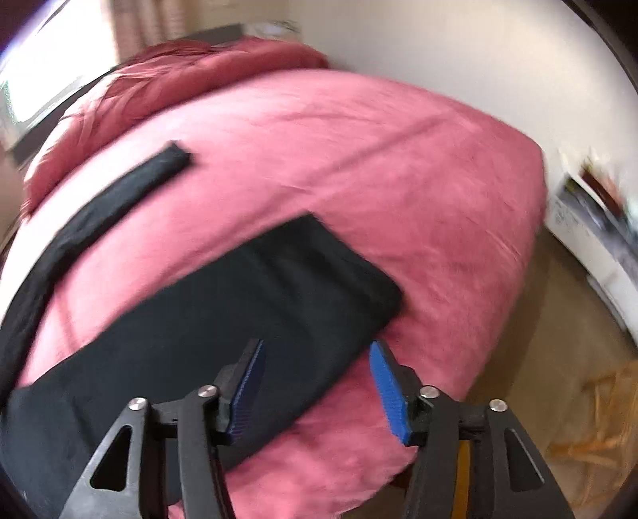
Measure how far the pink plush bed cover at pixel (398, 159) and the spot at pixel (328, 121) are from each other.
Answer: Close to 6.7 inches.
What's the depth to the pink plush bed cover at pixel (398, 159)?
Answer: Its depth is about 12.2 inches.
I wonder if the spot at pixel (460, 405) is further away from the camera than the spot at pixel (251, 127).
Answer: no
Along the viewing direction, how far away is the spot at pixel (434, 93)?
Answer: Looks like 22.0 inches.
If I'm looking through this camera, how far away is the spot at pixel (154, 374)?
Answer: Looks like 6.2 inches.
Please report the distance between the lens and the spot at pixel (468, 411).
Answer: I'd say 2.5 inches.
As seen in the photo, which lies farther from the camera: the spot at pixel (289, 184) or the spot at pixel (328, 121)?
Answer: The spot at pixel (328, 121).
